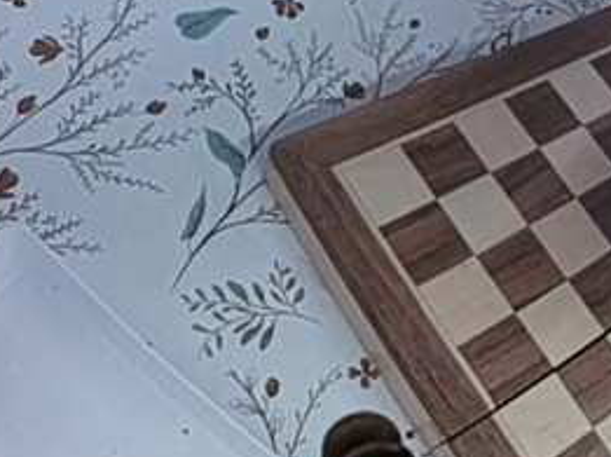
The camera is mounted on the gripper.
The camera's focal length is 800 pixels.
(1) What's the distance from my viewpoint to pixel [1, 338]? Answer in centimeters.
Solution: Looks like 30.5cm.
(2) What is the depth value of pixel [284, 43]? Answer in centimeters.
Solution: Somewhere near 39.2cm.
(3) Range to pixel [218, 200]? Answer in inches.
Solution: 13.8in from the camera.
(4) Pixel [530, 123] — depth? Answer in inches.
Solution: The camera is 14.4in from pixel [530, 123].
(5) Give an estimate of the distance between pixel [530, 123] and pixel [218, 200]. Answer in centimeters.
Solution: About 15.0cm, straight-line.
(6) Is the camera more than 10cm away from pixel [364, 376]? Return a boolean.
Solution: True
